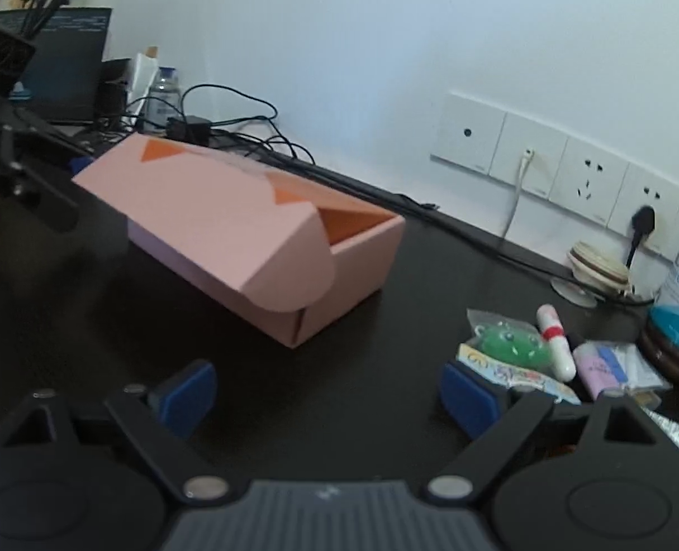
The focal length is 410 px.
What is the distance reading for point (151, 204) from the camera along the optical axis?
0.203 meters

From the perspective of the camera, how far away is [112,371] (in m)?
0.179

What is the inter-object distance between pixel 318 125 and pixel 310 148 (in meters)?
0.041

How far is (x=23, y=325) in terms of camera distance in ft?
0.599

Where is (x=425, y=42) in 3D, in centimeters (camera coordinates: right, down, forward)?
(12.1, -32.1, 49.7)

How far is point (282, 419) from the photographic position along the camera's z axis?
184 mm

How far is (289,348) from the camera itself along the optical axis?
230 millimetres

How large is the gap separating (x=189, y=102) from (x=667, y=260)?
87.3cm

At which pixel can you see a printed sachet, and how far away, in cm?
(513, 373), 21.7 cm

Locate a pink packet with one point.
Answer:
(602, 368)

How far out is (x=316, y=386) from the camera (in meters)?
0.209

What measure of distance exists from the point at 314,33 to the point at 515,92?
0.328 metres

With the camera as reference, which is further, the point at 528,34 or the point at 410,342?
the point at 528,34

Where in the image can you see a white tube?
[558,340]

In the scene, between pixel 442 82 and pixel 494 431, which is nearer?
pixel 494 431

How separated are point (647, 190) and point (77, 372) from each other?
1.889 feet

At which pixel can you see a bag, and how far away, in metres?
(507,343), 0.249 metres

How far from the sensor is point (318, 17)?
1.849 ft

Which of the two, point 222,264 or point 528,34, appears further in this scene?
point 528,34

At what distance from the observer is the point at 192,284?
0.868 ft

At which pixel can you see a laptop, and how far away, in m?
(66, 61), 0.587 m

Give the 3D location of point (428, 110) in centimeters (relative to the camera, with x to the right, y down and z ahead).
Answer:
(12.3, -22.6, 52.6)
